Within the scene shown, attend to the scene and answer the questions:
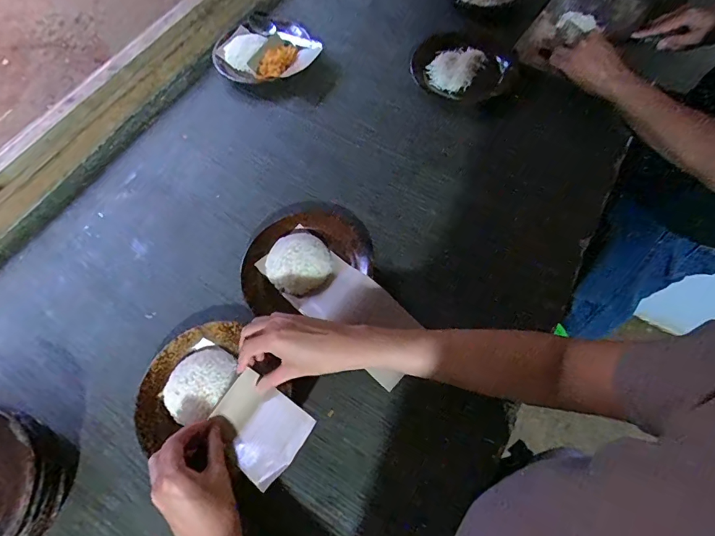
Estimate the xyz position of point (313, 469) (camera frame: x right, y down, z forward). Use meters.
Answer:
(-0.052, 0.240, 0.504)

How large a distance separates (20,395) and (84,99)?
46.7 cm

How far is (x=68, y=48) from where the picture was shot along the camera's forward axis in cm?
225.4

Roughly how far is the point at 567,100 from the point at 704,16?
22.8cm

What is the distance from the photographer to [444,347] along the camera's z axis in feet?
1.568

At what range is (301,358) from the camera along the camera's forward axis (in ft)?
1.598

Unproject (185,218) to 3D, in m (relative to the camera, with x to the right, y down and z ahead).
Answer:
(-0.277, -0.080, 0.681)

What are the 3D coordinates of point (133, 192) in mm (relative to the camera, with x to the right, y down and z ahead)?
(-375, -127, 705)

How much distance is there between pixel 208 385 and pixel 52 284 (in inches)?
12.89

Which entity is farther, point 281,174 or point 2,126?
point 2,126

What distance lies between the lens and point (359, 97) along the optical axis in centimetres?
76.9

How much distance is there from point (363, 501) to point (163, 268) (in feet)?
1.411

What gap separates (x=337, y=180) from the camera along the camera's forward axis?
69.6cm

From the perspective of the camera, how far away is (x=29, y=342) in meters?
0.598

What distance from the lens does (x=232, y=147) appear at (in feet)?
2.408

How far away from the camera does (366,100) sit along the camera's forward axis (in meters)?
0.757

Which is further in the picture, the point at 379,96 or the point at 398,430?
the point at 379,96

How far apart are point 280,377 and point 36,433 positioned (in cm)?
28.5

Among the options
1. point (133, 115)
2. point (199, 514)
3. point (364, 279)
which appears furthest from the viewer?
point (133, 115)

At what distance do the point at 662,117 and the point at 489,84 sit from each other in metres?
0.292

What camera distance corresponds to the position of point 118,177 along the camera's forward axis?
0.722 meters

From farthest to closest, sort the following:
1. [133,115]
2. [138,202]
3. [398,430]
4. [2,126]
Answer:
[2,126] → [133,115] → [138,202] → [398,430]
